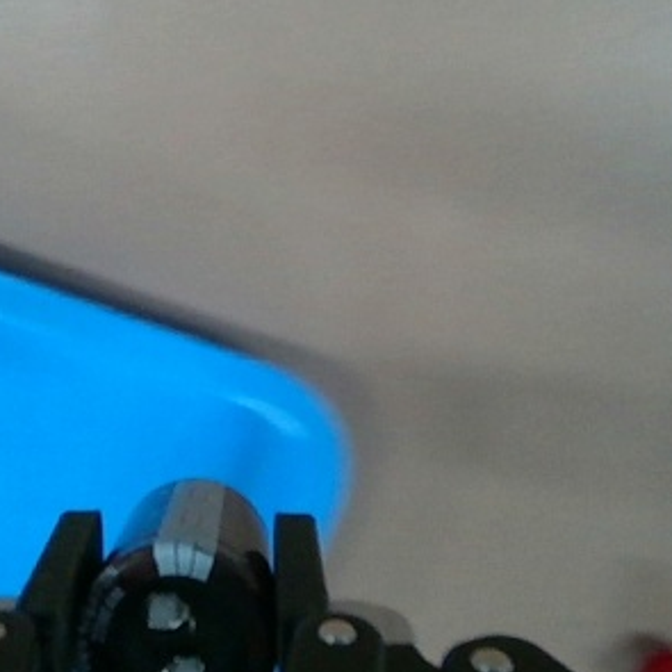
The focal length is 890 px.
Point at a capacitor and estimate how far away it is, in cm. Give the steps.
Location: (178, 636)
Edge pixels: (85, 611), (274, 611)
Span in the image = 274 - 85 = 189 px
Physical span: about 2.8 cm
Distance = focal length * physical span / span in the image = 890 * 2.8 / 189 = 13.2 cm
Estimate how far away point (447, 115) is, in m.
0.28
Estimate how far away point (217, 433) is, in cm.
30.9
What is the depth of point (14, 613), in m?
0.12
